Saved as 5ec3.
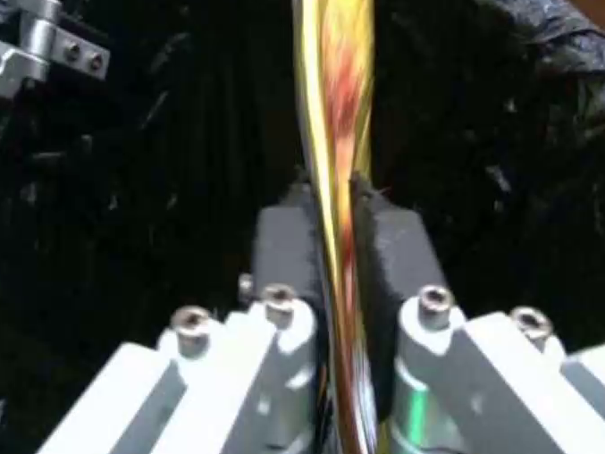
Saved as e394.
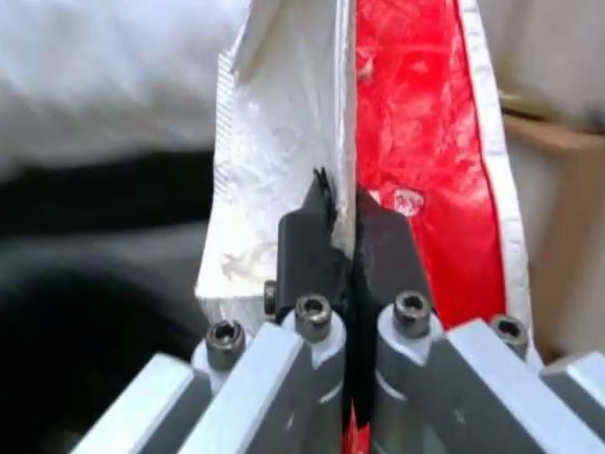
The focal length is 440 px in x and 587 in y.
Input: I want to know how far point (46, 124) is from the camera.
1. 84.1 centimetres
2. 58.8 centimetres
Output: 2
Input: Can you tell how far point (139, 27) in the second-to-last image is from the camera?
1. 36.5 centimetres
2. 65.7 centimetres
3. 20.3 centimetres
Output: 3
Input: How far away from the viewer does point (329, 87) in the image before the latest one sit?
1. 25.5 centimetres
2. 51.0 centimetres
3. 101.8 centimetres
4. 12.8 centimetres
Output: 4
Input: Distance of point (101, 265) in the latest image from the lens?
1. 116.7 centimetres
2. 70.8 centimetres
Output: 2
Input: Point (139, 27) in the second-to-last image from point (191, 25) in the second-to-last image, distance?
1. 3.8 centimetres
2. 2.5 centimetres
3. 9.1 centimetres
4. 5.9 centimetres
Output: 2
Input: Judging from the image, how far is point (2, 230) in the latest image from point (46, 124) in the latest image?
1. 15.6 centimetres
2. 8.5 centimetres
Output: 1
